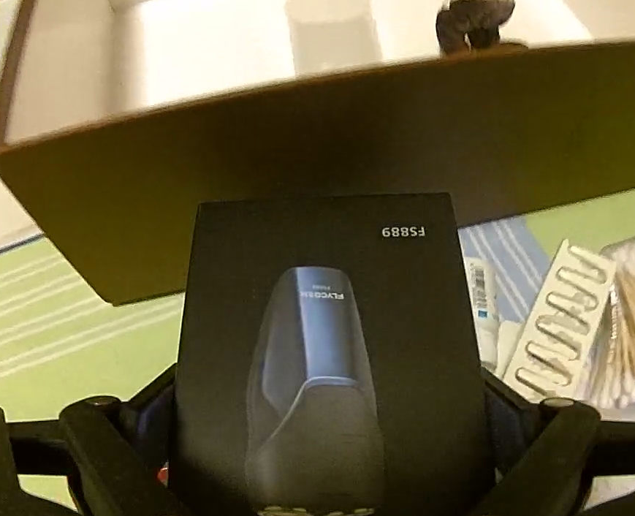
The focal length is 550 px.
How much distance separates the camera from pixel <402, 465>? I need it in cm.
approx. 11.5 cm
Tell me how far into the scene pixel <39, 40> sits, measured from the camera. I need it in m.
approx. 0.205 m
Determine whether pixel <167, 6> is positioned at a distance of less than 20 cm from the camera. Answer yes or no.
no
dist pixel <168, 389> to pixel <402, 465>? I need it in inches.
approx. 2.3 in
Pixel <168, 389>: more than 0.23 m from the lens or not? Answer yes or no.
no
